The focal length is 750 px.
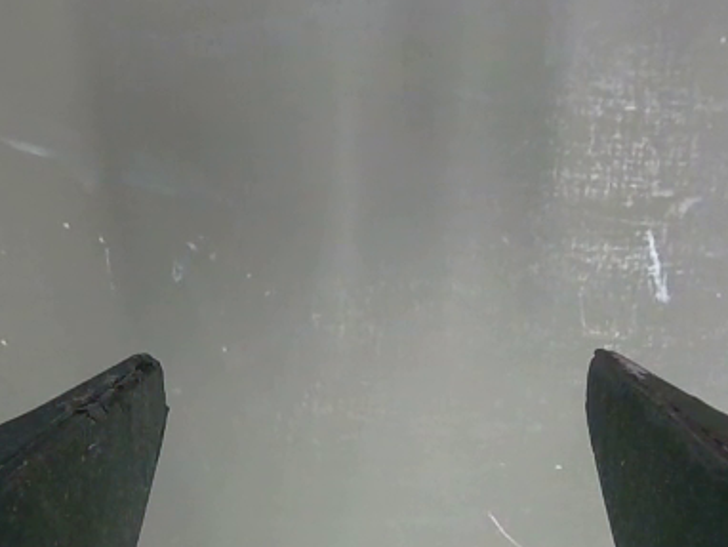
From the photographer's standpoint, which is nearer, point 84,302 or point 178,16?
point 178,16

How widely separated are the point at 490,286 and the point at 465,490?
3.21 inches

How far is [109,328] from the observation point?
10.22 inches

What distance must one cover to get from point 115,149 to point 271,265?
64mm

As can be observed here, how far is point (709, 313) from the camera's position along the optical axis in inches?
10.54

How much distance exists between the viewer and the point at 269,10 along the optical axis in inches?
9.17

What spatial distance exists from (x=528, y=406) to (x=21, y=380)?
0.601 feet

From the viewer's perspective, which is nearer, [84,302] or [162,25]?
[162,25]

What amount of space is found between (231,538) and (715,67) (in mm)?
242

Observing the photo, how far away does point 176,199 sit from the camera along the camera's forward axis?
248 mm

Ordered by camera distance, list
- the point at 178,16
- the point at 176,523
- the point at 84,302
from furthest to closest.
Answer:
the point at 176,523 > the point at 84,302 > the point at 178,16

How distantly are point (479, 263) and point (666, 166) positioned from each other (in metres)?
0.071

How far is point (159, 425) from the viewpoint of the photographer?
14.7 cm

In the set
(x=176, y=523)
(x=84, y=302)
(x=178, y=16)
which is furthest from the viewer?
(x=176, y=523)

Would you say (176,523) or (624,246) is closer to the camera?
(624,246)

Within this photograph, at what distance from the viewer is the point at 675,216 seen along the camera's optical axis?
25.7 centimetres

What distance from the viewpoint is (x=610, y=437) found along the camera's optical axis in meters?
0.132

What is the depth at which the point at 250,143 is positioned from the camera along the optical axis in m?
0.244

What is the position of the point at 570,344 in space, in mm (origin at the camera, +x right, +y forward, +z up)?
(75, 269, -26)

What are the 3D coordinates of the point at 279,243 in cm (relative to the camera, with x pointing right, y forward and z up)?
(-2.9, 25.4, 1.0)

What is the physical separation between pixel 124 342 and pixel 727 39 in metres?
0.227

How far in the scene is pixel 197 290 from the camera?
0.844 ft

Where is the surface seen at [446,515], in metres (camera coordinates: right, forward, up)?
(0.032, 0.286, -0.093)
